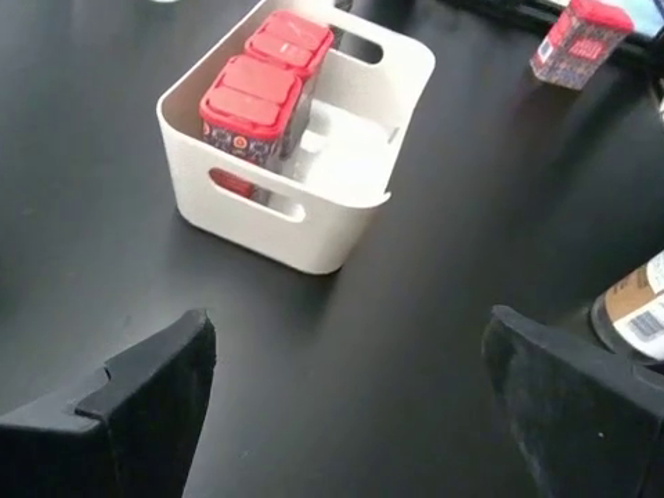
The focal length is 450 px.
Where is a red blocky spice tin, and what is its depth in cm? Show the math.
Location: (252, 96)
Edge pixels: (204, 94), (288, 123)
Apparent size = sqrt((288 - 204)^2 + (123 - 94)^2) = 89 px
Real size ≈ 4.9 cm
Distance = focal length * real size / apparent size = 450 * 4.9 / 89 = 24.8 cm
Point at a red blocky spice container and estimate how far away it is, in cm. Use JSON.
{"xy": [594, 25], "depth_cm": 48.0}
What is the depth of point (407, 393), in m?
0.266
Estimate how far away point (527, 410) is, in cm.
8.7
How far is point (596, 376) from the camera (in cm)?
6.9
